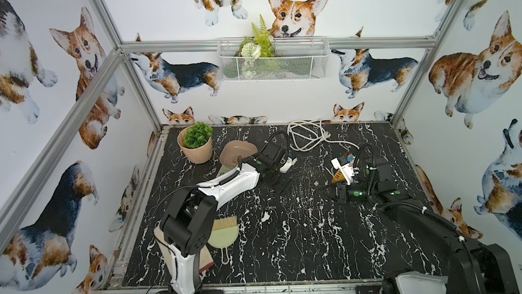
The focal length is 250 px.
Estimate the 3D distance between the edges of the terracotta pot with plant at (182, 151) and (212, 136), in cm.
13.5
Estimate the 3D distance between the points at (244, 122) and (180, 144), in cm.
35.7
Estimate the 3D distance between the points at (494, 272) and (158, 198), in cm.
100.0
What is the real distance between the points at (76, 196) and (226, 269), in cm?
50.3
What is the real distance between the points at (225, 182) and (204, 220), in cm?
10.8
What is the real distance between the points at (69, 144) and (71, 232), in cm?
25.2
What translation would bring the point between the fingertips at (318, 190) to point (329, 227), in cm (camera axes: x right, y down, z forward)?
5.9, 15.1, 8.7
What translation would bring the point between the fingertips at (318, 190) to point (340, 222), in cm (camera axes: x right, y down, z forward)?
10.4, 13.7, 10.4
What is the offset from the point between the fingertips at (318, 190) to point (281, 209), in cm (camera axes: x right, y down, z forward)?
-11.1, 9.7, 13.8
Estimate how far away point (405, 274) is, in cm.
64.6
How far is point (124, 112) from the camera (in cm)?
95.4
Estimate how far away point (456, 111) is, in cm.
90.0
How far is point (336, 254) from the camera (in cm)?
84.8
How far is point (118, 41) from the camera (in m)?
0.908
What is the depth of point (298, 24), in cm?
91.5
